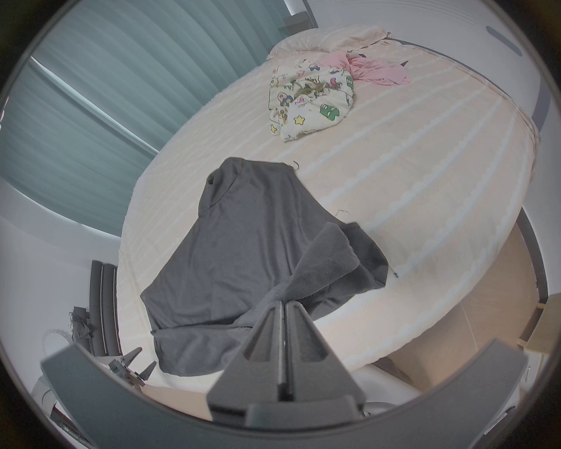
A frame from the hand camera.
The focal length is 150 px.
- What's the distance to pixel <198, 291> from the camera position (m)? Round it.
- 0.29 m
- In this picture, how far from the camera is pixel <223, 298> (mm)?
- 259 mm
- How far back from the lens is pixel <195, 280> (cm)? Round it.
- 30 cm
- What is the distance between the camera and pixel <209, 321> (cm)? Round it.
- 25 cm
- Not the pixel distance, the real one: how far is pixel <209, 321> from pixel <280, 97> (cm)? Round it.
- 55 cm
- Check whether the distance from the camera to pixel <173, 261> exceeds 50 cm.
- No
